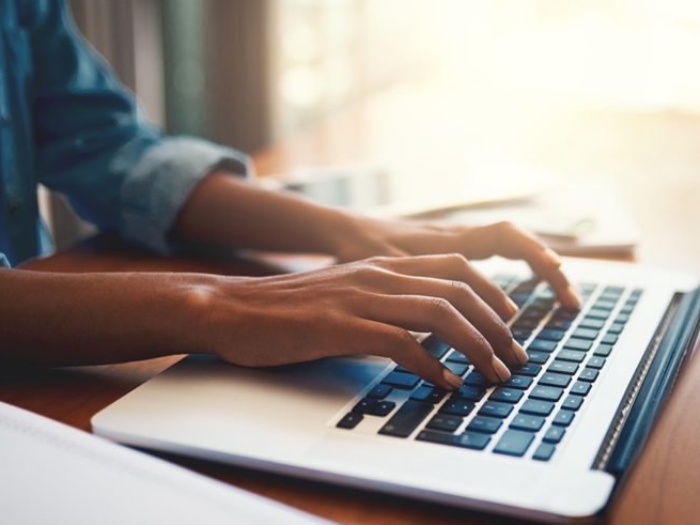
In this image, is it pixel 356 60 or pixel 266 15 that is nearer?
pixel 266 15

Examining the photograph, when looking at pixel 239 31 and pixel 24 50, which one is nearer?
pixel 24 50

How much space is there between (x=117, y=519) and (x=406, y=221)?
55 cm

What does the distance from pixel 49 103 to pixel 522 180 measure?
22.4 inches

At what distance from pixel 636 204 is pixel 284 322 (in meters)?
0.66

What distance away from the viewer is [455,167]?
4.20ft

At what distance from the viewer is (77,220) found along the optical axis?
215 centimetres

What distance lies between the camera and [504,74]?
303cm

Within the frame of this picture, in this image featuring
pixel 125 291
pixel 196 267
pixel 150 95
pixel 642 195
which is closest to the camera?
pixel 125 291

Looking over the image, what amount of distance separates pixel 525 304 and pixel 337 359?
0.21 m

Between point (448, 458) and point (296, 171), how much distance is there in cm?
84

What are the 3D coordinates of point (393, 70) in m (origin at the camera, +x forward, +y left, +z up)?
(3.55, -0.17, 0.74)

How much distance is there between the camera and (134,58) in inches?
92.4

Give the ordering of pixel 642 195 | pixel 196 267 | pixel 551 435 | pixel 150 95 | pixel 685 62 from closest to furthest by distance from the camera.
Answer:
pixel 551 435
pixel 196 267
pixel 642 195
pixel 150 95
pixel 685 62

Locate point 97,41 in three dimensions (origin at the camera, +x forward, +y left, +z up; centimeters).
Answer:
(218, 57, 51)

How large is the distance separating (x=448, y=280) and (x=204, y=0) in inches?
91.2

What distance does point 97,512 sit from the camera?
17.5 inches

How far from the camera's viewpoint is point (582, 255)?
0.95 meters

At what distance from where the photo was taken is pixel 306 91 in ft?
10.6

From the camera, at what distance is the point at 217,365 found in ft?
2.07

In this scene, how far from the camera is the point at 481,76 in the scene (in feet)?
8.61

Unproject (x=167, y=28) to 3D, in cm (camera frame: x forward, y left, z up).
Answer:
(268, 52, 66)

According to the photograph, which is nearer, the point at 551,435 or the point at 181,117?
the point at 551,435
